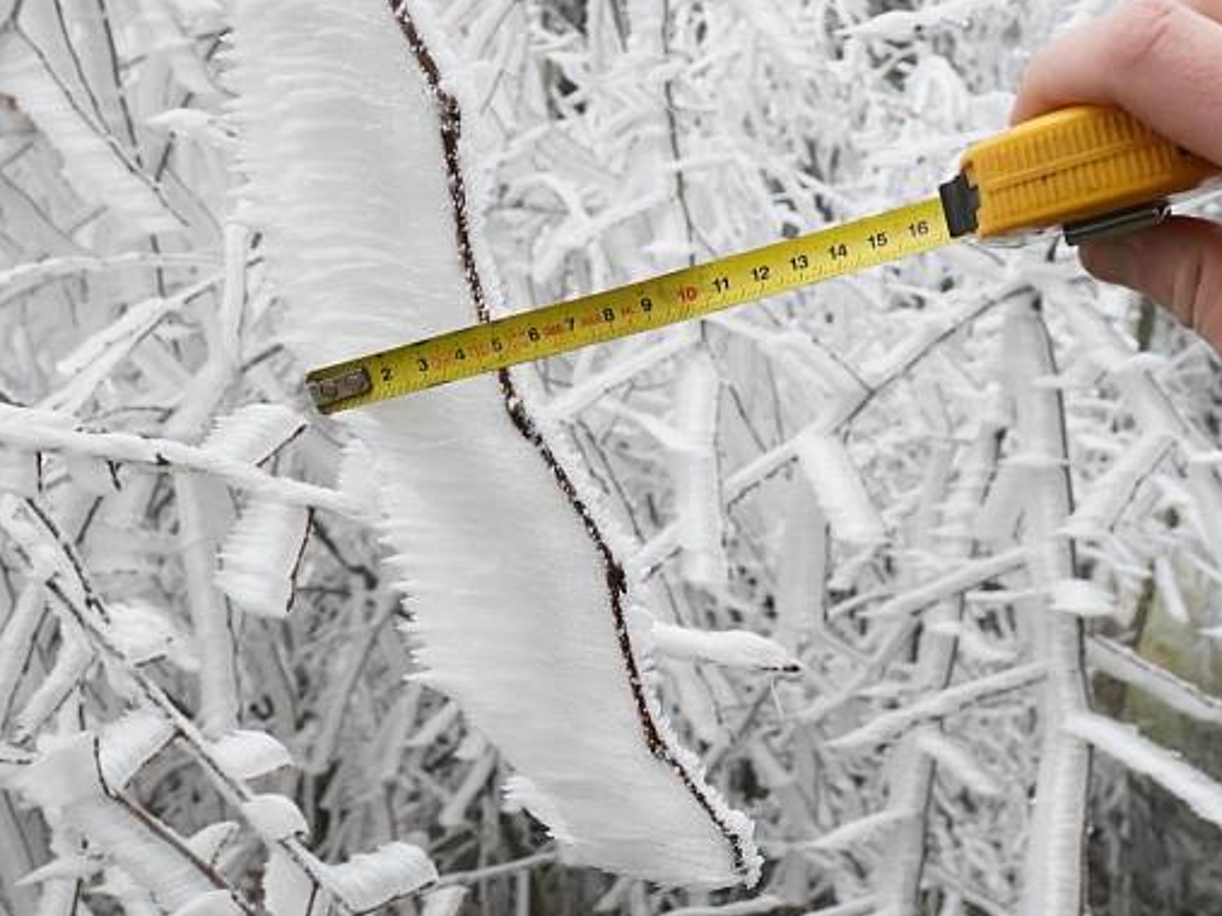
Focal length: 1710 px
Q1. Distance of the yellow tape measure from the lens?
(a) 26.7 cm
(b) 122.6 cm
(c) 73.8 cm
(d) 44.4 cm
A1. d

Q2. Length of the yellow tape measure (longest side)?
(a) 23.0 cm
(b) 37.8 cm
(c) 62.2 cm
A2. a

